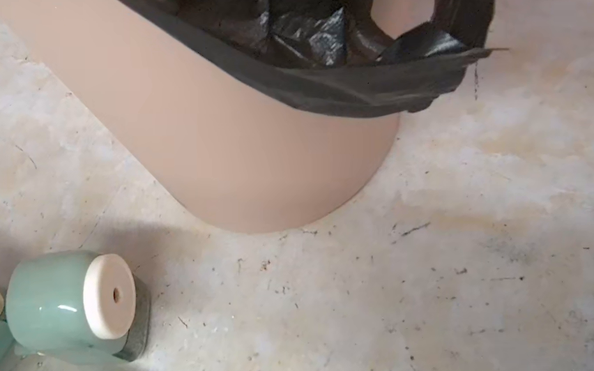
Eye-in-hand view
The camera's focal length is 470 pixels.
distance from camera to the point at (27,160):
421 millimeters.
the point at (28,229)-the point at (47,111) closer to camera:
The point at (28,229).
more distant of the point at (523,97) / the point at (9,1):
The point at (523,97).
